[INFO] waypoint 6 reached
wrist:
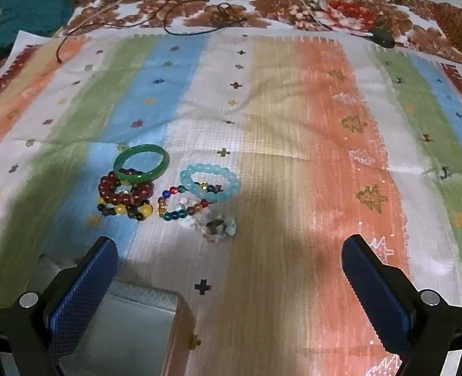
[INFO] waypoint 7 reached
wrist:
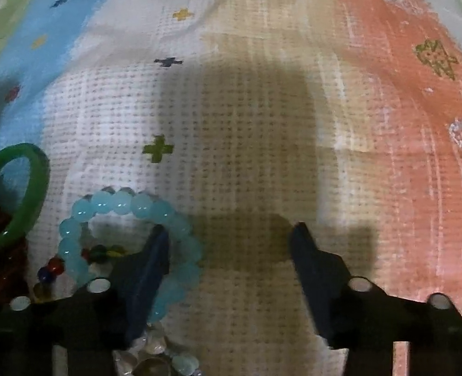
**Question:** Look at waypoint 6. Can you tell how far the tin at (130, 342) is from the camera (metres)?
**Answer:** 0.171 m from the camera.

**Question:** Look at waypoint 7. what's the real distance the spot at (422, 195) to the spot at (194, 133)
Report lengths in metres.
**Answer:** Roughly 0.126 m in a straight line.

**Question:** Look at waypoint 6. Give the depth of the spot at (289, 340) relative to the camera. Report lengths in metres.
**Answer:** That's 0.229 m.

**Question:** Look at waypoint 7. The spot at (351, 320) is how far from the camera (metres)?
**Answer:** The camera is 0.067 m from the spot at (351, 320).

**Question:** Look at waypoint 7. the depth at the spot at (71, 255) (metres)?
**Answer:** The spot at (71, 255) sits about 0.121 m away.

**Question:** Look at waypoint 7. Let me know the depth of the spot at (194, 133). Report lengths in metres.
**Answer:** Maybe 0.141 m.

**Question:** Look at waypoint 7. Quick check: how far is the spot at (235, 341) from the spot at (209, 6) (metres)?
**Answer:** About 0.211 m.

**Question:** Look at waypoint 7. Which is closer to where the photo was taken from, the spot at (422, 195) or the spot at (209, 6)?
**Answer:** The spot at (422, 195) sits closer.

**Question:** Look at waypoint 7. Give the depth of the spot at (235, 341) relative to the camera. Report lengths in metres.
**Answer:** It's roughly 0.113 m from the lens.

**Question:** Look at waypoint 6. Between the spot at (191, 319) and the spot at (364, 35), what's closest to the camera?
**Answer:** The spot at (191, 319), it seems.

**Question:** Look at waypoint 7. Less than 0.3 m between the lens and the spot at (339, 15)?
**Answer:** yes

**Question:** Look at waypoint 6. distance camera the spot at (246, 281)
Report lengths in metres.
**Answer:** It's about 0.267 m away.

